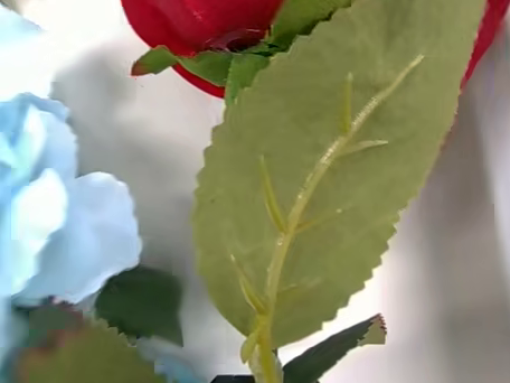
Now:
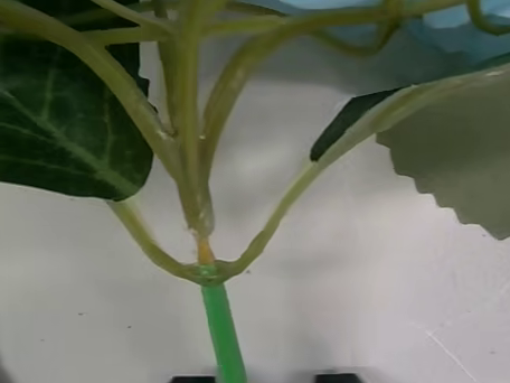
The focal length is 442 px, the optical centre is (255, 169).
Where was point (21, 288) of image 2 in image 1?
out of view
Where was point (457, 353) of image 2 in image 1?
out of view
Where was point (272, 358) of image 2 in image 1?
out of view
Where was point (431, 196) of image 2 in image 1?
out of view
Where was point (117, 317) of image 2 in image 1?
out of view
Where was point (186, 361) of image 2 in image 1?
out of view
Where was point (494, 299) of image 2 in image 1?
out of view
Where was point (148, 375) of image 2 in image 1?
out of view
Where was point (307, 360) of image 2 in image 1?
out of view
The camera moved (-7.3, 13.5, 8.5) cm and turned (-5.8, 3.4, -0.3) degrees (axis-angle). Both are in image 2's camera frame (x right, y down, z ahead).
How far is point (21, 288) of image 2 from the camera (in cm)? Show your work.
Match in image 1: out of view, so can't triangulate
Depth by eye ≈ 10.8 cm
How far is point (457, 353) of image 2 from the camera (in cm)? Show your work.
Match in image 1: out of view, so can't triangulate
Depth by eye ≈ 9.9 cm
